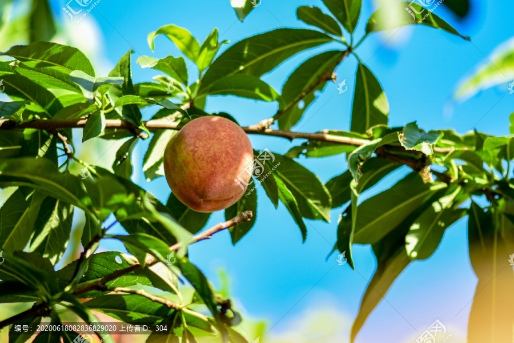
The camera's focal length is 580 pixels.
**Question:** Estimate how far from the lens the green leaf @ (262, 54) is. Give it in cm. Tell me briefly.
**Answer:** Roughly 44.5cm.

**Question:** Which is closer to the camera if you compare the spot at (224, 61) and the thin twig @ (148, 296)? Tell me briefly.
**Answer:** Looks like the thin twig @ (148, 296).

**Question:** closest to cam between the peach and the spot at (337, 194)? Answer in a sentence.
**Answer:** The peach is the nearer one.

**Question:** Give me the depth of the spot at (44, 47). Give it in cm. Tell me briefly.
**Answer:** 33.8cm, roughly.

